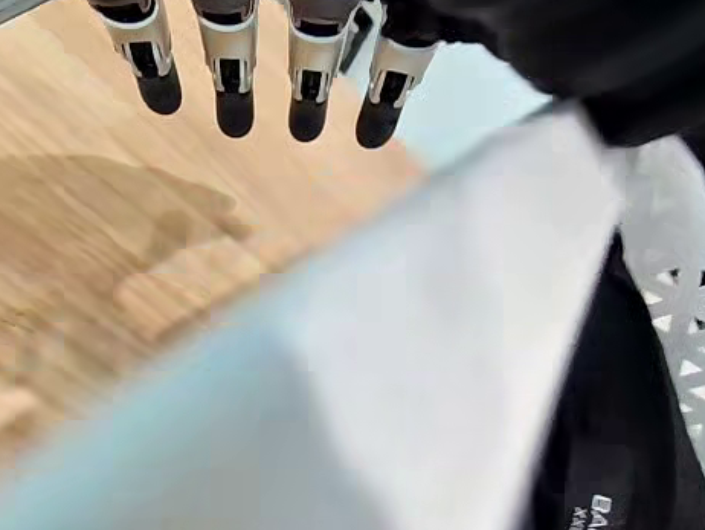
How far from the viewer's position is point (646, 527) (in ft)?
0.29

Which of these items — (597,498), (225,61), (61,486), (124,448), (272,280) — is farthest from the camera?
(272,280)

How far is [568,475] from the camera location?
90 mm

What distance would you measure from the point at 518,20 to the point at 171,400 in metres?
0.09

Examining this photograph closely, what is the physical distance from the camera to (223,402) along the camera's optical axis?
0.07m

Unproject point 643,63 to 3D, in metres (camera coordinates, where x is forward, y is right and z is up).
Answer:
(0.079, 0.048, 0.033)

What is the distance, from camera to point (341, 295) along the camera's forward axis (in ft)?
0.21

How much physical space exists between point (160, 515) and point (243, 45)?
12.9cm

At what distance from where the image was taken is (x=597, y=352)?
102mm

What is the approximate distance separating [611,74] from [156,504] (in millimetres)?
83

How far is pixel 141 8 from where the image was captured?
0.372ft

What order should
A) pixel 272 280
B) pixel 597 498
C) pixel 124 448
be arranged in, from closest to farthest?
pixel 124 448 < pixel 597 498 < pixel 272 280

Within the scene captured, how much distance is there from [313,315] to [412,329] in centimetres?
1.7

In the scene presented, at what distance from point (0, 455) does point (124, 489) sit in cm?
13.9

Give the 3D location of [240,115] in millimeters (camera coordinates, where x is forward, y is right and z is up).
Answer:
(174, -43, 57)

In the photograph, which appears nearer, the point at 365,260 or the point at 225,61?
the point at 365,260

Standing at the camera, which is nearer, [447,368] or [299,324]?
[447,368]

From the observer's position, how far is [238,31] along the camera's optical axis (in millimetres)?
135

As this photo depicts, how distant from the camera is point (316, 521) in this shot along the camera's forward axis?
7.7 cm

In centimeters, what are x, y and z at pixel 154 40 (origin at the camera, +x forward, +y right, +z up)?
(12.9, -5.7, 6.5)

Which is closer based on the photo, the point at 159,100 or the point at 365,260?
the point at 365,260

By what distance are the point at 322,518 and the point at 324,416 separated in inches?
0.65

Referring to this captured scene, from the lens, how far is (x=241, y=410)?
0.250 ft
